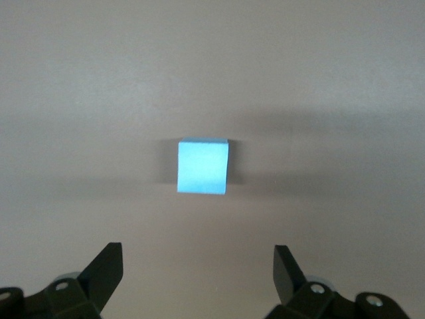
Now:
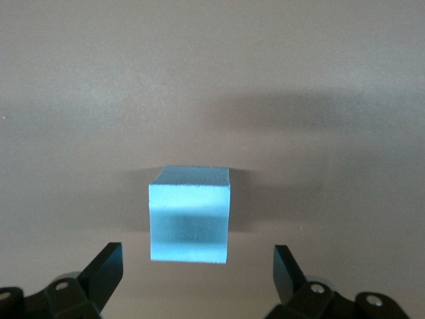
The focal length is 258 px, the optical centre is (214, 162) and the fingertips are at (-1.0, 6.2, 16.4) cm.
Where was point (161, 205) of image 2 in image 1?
[185, 155]
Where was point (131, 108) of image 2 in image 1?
[163, 98]
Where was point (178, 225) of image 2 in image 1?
[195, 169]
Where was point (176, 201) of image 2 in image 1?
[194, 153]
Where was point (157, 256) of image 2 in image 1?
[181, 189]
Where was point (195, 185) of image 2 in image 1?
[207, 143]
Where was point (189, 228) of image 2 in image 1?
[201, 171]
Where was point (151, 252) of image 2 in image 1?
[178, 187]
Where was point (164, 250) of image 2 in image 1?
[186, 186]
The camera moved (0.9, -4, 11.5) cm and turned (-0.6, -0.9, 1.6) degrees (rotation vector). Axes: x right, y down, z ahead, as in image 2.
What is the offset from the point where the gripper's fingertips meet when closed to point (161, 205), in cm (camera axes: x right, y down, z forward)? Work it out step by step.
Same point in image 1: (185, 155)
Lens distortion: small
Corrected for the turn = (185, 155) rotated by (0.6, 0.9, -1.6) degrees = (189, 153)
Parallax in y = 153 - 205 = -52 px
Pixels from centre = 153 - 162 = -9 px
Depth = (focal length × move down - pixels from centre × move ahead) / parallax = (258 × (-4) - (-9) × 11.5) / (-52) = (-1032 - (-103.5)) / (-52) = -928.5 / (-52) = 17.9 cm
Right of the camera = (x - centre x) × depth / focal length = (161 - 214) × 17.9 / 258 = -3.7 cm
Down from the camera = (y - centre y) × depth / focal length = (205 - 162) × 17.9 / 258 = 3.0 cm
Offset = (right, down, depth) - fingertips = (-3.7, 3.0, 17.9) - (-1.0, 6.2, 16.4) = (-2.7, -3.2, 1.5) cm
Would the fingertips close on that exact spot? no
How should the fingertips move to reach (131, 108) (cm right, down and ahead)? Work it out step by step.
Same point in image 1: (163, 98)
Lens distortion: small
Corrected for the turn = (163, 98) rotated by (0.6, 0.9, -1.6) degrees = (165, 97)
Parallax in x = 165 - 131 = 34 px
Pixels from centre = 165 - 214 = -49 px
Depth = (focal length × move right - pixels from centre × move ahead) / parallax = (258 × 0.9 - (-49) × 11.5) / 34 = (232.2 - (-563.5)) / 34 = 795.7 / 34 = 23.4 cm
Right of the camera = (x - centre x) × depth / focal length = (131 - 214) × 23.4 / 258 = -7.5 cm
Down from the camera = (y - centre y) × depth / focal length = (108 - 162) × 23.4 / 258 = -4.9 cm
Offset = (right, down, depth) - fingertips = (-7.5, -4.9, 23.4) - (-1.0, 6.2, 16.4) = (-6.5, -11.1, 7.0) cm
Would the fingertips close on that exact spot? no
